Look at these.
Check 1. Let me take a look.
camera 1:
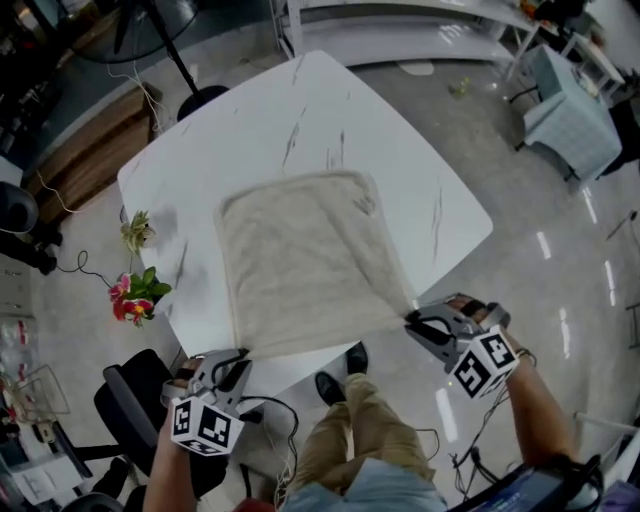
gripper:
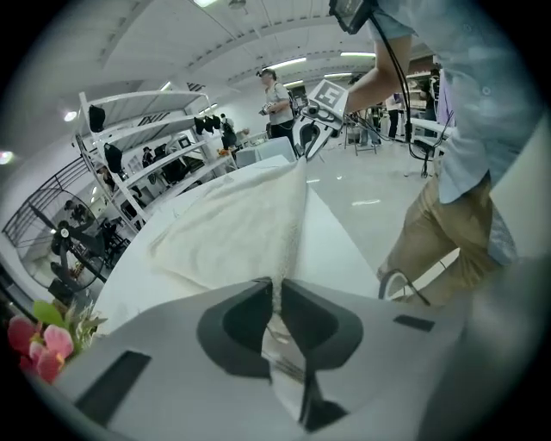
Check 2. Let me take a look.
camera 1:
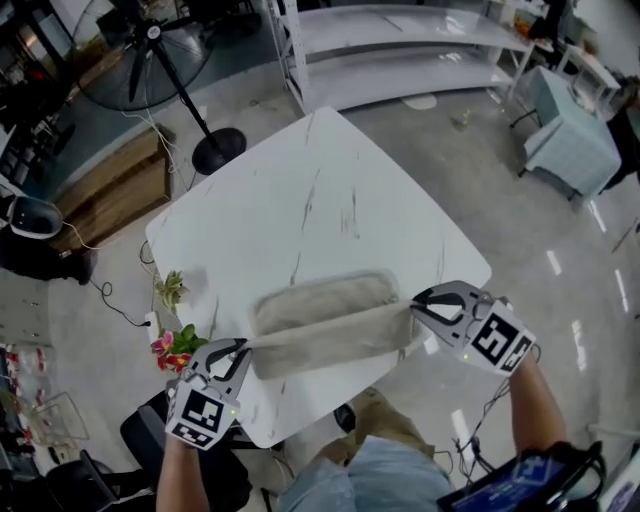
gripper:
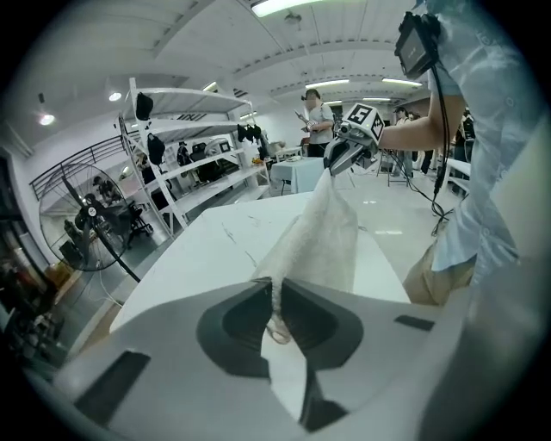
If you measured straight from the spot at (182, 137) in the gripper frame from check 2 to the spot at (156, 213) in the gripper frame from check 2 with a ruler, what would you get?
About 105cm.
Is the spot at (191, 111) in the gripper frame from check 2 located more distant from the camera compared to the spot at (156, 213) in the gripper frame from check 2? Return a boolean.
True
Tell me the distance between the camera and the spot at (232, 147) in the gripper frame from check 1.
About 245cm.
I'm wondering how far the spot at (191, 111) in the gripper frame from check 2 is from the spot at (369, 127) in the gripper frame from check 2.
About 244cm.
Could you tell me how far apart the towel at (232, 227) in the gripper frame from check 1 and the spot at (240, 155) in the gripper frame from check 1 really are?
About 200cm.
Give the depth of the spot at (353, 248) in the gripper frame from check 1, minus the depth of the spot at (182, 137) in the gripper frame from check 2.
-122cm.
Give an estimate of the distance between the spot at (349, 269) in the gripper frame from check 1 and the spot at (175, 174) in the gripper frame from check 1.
About 306cm.
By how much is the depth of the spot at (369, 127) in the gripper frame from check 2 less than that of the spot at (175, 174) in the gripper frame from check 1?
195cm.
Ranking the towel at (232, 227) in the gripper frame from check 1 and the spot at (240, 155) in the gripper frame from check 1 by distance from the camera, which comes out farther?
The spot at (240, 155) in the gripper frame from check 1.
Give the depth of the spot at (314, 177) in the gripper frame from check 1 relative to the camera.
About 208cm.
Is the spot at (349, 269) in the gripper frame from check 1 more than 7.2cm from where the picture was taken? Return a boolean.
True
